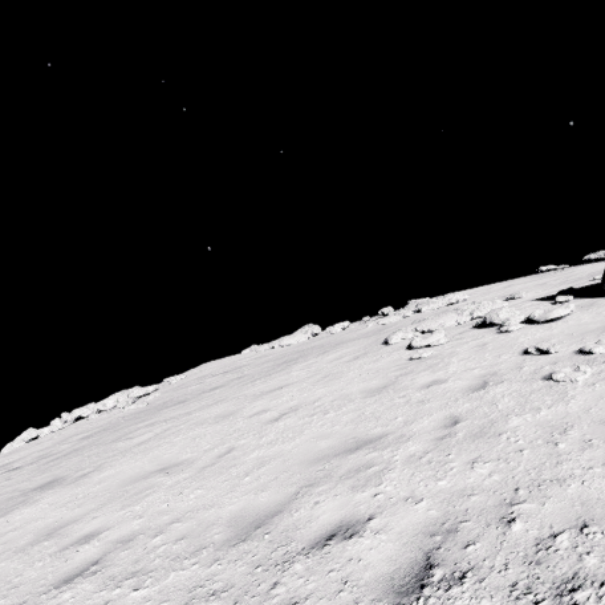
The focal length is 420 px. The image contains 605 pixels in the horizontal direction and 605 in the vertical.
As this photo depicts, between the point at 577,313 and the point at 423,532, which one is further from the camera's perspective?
the point at 577,313

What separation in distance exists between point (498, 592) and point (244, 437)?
6.33 metres

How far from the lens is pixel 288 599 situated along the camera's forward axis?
3.42 m

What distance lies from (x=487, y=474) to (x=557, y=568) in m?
1.45

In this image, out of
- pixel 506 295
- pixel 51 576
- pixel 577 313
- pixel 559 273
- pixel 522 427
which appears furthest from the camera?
pixel 559 273

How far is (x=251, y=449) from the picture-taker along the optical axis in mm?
7620

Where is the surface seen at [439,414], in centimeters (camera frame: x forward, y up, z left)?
(611, -162, -201)

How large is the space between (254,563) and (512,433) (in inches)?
119

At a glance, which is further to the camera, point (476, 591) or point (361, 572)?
point (361, 572)

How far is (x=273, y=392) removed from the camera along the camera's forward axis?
38.4ft

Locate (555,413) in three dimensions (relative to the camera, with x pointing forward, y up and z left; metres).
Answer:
(4.82, -1.30, -2.98)

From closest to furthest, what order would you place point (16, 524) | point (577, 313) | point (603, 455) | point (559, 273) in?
point (603, 455) → point (16, 524) → point (577, 313) → point (559, 273)

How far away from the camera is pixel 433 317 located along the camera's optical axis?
13394mm

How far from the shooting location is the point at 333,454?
19.9ft

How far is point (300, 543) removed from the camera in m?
4.13

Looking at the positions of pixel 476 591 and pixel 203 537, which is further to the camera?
pixel 203 537

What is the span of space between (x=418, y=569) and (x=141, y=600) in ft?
8.64

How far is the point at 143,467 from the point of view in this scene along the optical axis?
8.95 metres

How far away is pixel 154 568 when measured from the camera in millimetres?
4708

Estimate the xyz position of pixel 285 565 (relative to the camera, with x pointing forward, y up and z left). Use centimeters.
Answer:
(386, -227, 12)

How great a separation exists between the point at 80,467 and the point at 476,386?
9533 mm

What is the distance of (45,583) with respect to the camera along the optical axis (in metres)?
5.40

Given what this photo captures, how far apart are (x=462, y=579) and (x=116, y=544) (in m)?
4.57
